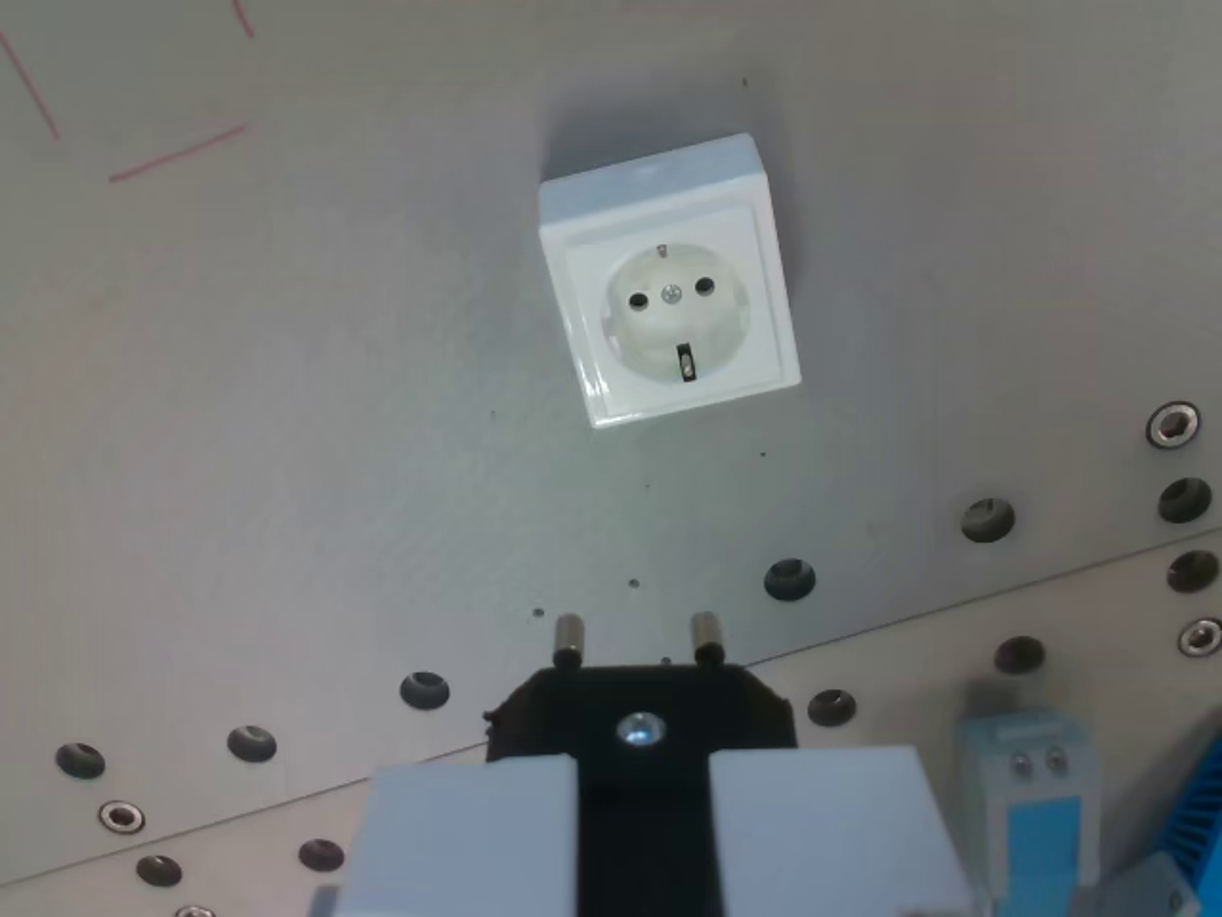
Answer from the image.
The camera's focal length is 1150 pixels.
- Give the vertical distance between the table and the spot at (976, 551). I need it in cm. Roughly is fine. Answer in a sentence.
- Its height is 0 centimeters.
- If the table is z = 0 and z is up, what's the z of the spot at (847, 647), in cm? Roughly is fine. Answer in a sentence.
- Its height is 0 centimeters.
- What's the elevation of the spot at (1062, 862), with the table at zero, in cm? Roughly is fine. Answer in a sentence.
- Its height is 4 centimeters.
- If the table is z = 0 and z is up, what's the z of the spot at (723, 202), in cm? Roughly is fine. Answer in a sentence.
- Its height is 5 centimeters.
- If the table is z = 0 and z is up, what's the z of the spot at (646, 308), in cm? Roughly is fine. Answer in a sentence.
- It's 3 centimeters up.
